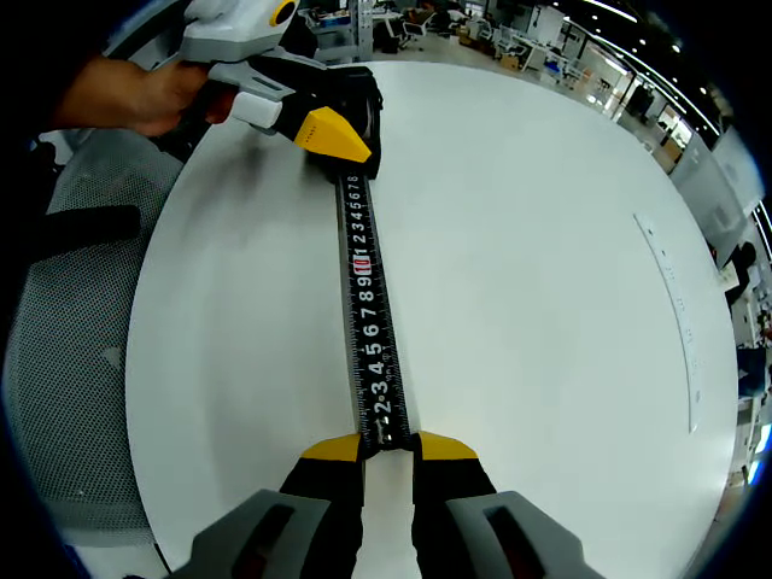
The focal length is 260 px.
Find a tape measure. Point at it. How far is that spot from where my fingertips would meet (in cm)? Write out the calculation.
Where the fingertips would meet: pixel (396, 423), depth ≈ 12.5 cm
Tape measure: pixel (374, 361), depth ≈ 12.1 cm
Ahead = object depth - fingertip depth = 12.1 - 12.5 = -0.4 cm
Right of the fingertips ≈ -1.1 cm
Down from the fingertips ≈ -3.6 cm
Straight-line distance = √(ahead² + right² + down²) = √((-0.4)² + (-1.1)² + (-3.6)²) = 3.8 cm
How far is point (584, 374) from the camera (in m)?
0.14
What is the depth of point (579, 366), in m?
0.14
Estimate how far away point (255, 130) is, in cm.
22.2
